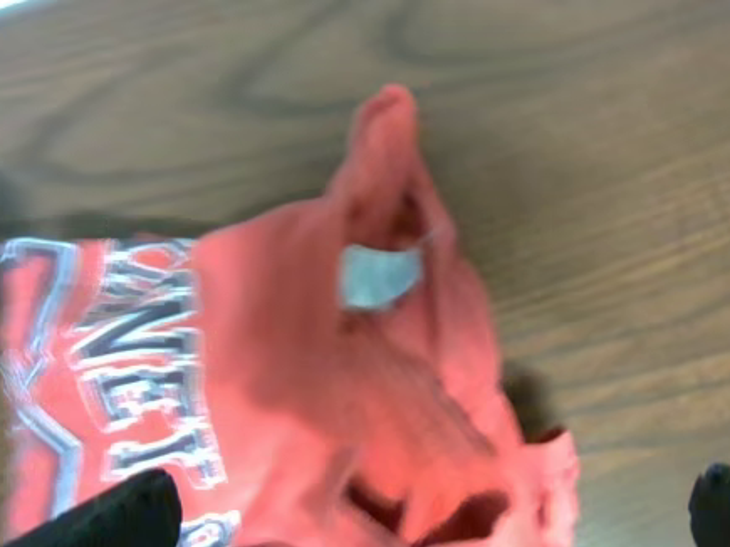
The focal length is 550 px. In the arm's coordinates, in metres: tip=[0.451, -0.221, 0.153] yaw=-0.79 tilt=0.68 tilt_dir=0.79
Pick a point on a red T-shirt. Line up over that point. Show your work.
Red T-shirt: pixel (195, 366)
Spot straight below the gripper: (435, 462)
Error right in the image ~ -0.087 m
Error up in the image ~ 0.031 m
Image right, in the arm's axes = (cos(yaw), sin(yaw)) = (cos(-0.79), sin(-0.79)) = (0.704, -0.710)
Image up, in the arm's axes = (-sin(yaw), cos(yaw)) = (0.710, 0.704)
Move = error right * image right + error up * image up = -0.087 * (0.704, -0.710) + 0.031 * (0.710, 0.704) = (-0.039, 0.084) m
Target = tip + move = (0.451, -0.221) + (-0.039, 0.084) = (0.412, -0.137) m
Length of the move = sqrt((-0.039)**2 + 0.084**2) = 0.093 m
Already lined up (within 0.02 m)? 0.093 >= 0.02, so no
